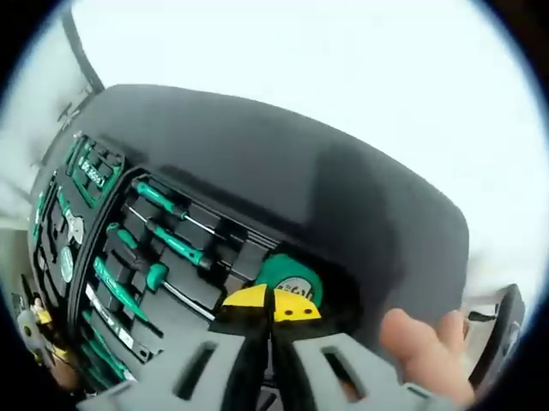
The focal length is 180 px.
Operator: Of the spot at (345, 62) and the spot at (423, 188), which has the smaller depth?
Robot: The spot at (345, 62)
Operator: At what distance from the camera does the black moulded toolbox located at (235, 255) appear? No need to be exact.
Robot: ~15 cm
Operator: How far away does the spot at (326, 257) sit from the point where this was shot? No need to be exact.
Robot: ~14 cm
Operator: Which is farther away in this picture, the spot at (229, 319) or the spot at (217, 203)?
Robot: The spot at (217, 203)
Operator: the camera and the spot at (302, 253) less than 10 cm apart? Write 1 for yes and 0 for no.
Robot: 0
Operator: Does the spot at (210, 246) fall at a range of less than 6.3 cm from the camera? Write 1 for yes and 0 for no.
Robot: 0
